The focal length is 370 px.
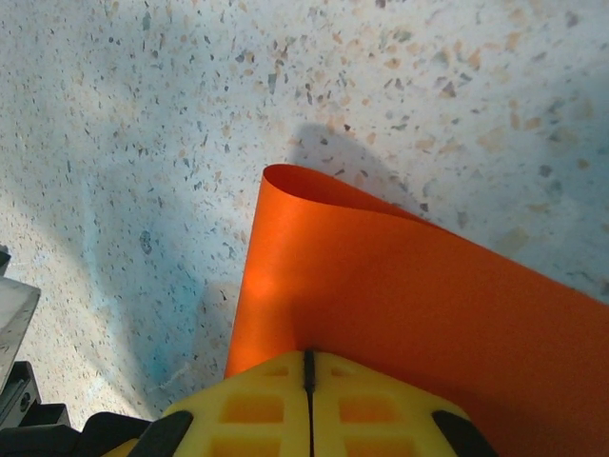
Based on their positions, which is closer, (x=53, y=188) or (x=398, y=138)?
(x=398, y=138)

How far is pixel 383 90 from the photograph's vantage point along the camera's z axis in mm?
70

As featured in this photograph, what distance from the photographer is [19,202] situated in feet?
0.71

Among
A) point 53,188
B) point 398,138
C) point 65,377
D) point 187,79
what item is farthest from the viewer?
point 65,377

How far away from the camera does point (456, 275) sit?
0.07 metres

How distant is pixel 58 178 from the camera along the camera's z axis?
6.86 inches

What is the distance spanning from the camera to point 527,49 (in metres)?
0.06

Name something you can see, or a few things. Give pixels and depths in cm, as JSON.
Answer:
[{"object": "sheet", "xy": [409, 286], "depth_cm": 7.1}]

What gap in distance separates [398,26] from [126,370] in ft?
0.57

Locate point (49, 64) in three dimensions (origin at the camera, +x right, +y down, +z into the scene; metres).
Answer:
(-0.109, -0.071, 0.156)

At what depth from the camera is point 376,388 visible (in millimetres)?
71

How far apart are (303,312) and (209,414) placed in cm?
3.0

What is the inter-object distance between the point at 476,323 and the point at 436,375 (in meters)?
0.01

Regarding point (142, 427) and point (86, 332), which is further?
point (86, 332)

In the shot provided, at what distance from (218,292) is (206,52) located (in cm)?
6.8

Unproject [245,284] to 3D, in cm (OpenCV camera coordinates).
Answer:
(-1.6, 1.3, 9.5)

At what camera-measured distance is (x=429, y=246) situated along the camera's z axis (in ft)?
0.22

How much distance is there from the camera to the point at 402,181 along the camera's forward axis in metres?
0.07
